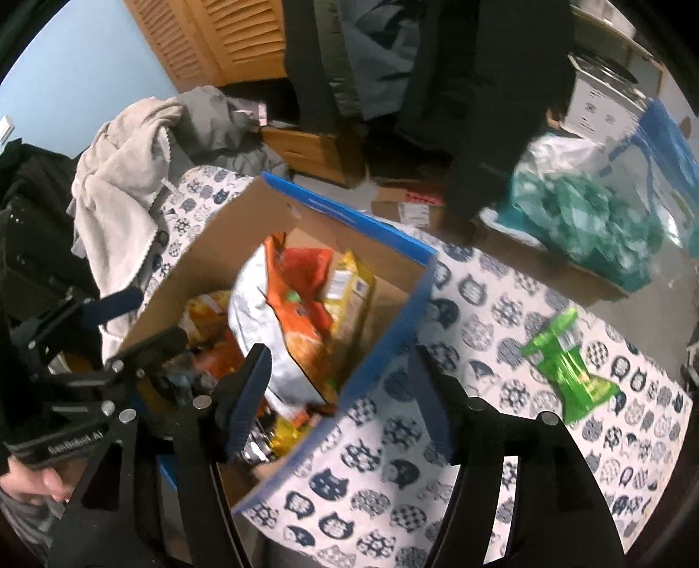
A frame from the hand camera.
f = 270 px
[request] Estimate, in the real 3D scene, the distance from the surface at (336,70) to the surface at (332,385).
[reply] roughly 0.517 meters
[request] How do the surface at (315,303) and the surface at (178,395) compare, which is closer to the camera?
[reply] the surface at (178,395)
[request] Please compute the straight-line distance between the surface at (462,348) and the surface at (315,303).
[reply] roughly 0.165 meters
